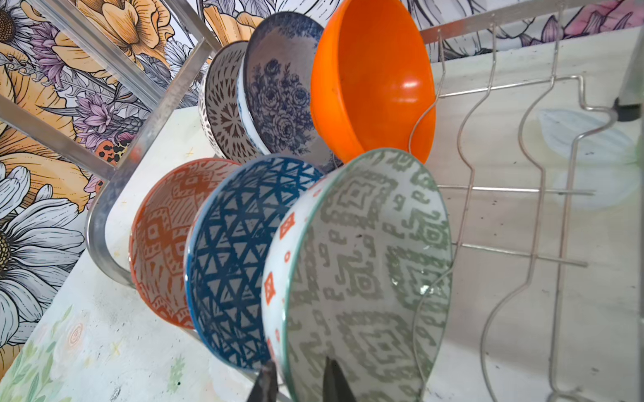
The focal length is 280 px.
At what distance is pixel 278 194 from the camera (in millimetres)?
162

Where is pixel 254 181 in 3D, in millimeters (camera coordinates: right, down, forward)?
(-37, -9, 148)

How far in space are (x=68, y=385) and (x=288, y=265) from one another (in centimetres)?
50.5

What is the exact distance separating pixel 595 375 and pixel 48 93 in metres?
0.849

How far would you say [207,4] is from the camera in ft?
1.339

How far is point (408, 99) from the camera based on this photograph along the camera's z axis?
22.9cm

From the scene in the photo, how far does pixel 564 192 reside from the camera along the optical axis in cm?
20.3

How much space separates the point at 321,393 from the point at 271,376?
0.035 meters

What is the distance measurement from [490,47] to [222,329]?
1.169ft

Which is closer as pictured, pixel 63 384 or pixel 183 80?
pixel 183 80

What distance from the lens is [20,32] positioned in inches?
19.48

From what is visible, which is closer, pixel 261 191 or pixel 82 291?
pixel 261 191

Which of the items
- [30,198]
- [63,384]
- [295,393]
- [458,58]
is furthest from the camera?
[30,198]

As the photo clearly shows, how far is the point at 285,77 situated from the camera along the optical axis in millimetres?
259

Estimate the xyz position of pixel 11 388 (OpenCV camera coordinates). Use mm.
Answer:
(-553, 312, 428)

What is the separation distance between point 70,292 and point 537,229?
0.711 metres

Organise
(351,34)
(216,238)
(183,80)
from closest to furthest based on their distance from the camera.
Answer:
(216,238)
(351,34)
(183,80)

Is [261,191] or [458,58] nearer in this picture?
[261,191]

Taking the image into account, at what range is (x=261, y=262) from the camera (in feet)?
0.492

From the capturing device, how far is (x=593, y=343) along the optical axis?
162 mm

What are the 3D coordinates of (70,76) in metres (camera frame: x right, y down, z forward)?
(-0.536, -0.248, 0.558)

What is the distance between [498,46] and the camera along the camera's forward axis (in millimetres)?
311

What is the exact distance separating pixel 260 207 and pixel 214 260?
0.038m
